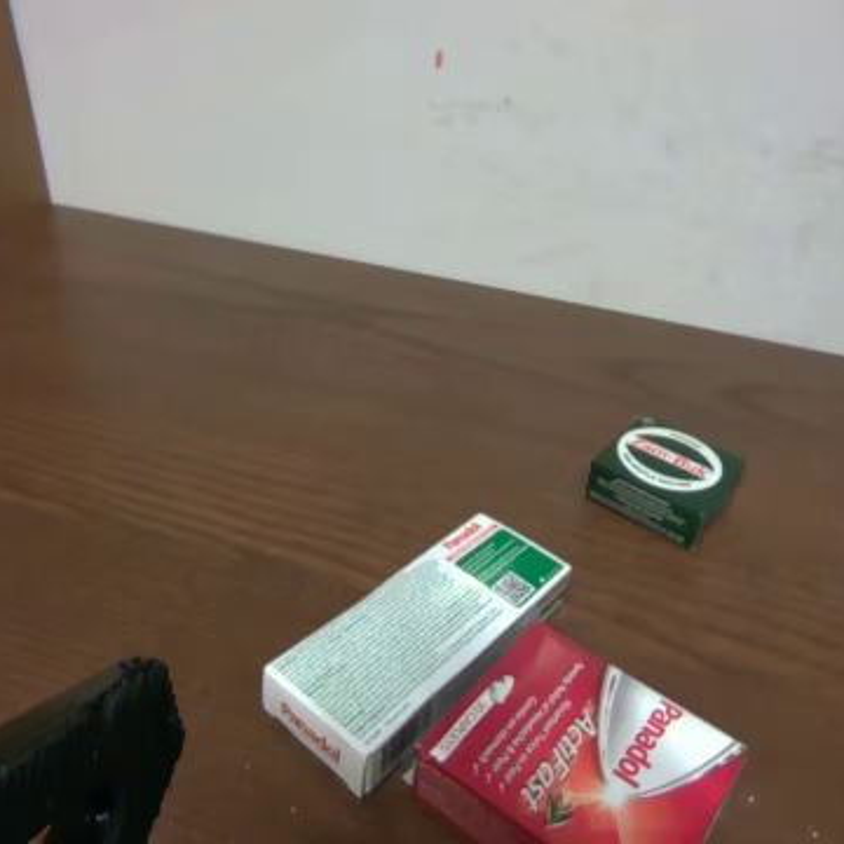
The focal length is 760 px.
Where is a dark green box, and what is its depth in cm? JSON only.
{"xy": [664, 479], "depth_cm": 38.3}
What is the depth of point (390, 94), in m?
0.568
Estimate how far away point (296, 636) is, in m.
0.307
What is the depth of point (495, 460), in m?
0.425
